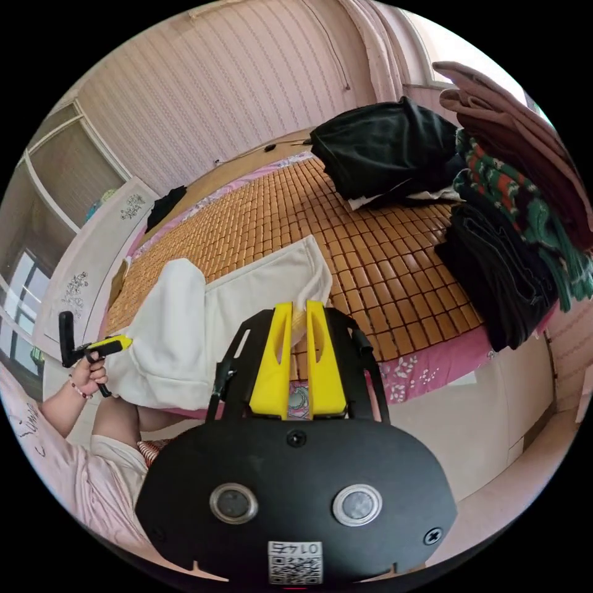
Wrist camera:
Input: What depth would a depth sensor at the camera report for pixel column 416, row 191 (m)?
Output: The depth is 0.306 m.
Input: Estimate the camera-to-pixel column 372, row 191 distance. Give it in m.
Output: Roughly 0.315 m.
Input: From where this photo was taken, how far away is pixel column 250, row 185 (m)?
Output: I'd estimate 0.698 m.
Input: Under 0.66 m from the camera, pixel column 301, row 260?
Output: Yes
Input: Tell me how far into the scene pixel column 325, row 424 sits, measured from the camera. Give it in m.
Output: Roughly 0.047 m from the viewpoint.
